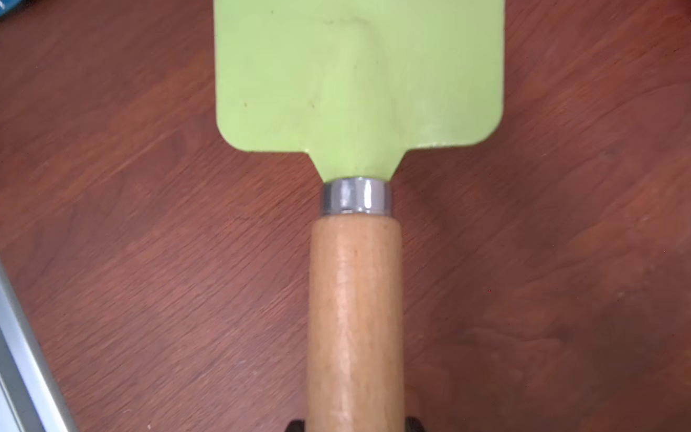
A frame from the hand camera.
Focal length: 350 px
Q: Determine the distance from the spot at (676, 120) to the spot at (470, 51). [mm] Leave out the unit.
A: 160
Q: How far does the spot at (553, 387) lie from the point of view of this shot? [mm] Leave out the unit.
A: 150
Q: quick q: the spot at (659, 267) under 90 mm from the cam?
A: No.
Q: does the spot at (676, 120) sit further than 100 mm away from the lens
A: Yes.
